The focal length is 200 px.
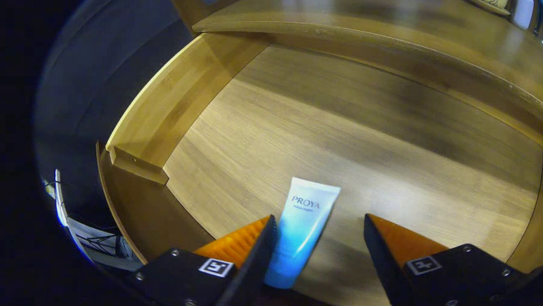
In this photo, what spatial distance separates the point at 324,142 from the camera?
196 mm

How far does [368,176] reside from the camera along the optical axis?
0.540 feet

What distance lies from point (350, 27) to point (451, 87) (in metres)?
0.167

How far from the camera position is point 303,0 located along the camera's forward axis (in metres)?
0.150

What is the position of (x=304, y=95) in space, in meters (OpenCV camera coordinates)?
(0.039, -0.081, 0.230)

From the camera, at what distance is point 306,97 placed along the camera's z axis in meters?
0.228

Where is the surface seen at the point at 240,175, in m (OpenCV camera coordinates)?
(-0.034, 0.028, 0.211)

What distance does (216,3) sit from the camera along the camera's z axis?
19.6cm

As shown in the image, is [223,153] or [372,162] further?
[223,153]

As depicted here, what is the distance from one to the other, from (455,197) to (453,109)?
12.4cm

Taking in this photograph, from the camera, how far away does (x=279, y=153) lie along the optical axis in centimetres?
20.8

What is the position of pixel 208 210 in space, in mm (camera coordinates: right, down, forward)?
(-75, 74, 207)

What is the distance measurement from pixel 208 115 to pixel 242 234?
0.200 metres

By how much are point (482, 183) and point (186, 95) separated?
0.379 meters

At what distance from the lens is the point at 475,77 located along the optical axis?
6.1 cm

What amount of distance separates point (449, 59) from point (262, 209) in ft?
0.688

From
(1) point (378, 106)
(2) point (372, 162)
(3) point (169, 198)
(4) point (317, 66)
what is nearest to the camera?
(2) point (372, 162)

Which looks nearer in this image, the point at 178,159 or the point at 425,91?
the point at 425,91

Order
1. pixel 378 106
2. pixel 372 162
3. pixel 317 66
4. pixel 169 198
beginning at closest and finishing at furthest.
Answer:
1. pixel 372 162
2. pixel 378 106
3. pixel 169 198
4. pixel 317 66

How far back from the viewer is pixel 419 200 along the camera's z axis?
13.6 cm

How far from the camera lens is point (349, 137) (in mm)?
187

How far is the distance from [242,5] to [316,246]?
335mm
